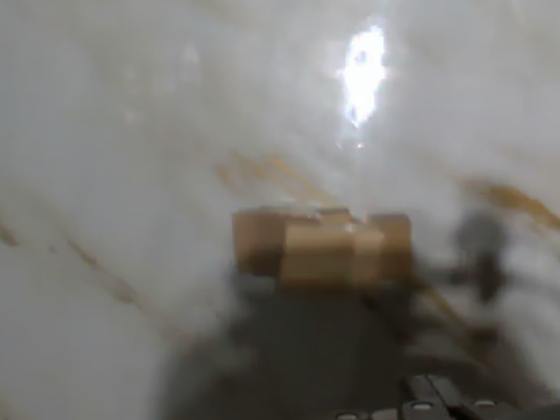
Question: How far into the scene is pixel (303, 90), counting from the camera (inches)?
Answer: 14.8

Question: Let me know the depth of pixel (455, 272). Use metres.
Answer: 0.384

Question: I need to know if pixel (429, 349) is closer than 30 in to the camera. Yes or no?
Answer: yes

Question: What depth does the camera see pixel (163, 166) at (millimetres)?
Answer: 383

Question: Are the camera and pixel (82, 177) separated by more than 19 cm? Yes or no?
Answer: yes

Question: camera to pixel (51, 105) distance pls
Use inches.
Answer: 15.0

